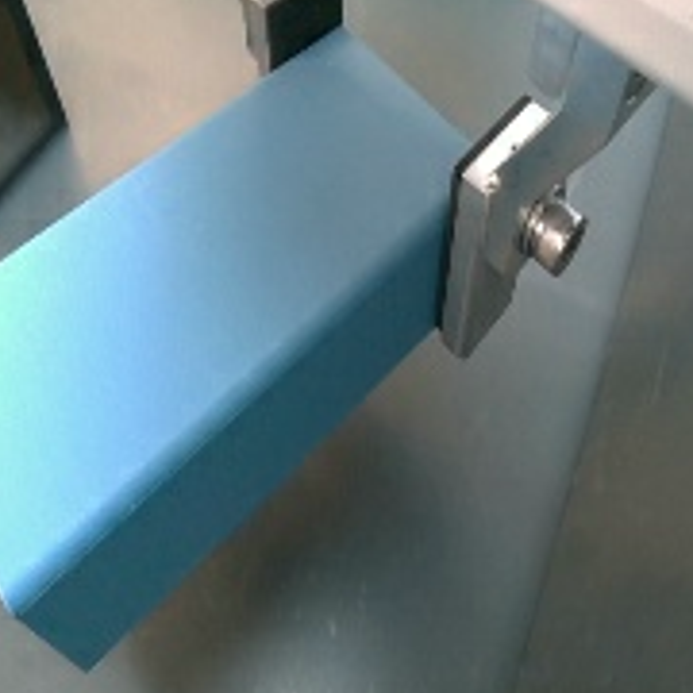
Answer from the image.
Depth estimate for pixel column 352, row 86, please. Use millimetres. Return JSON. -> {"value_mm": 145}
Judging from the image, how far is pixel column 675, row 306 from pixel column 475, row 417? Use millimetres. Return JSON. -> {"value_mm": 59}
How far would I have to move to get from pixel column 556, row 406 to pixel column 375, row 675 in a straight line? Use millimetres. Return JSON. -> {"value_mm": 78}
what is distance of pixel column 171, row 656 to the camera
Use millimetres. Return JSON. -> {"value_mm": 148}
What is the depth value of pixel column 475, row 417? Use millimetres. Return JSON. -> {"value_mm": 174}
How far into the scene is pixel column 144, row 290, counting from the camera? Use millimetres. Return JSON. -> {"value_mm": 121}
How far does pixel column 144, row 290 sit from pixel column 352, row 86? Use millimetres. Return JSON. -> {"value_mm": 62}
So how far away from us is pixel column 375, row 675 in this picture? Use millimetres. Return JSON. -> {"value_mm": 144}
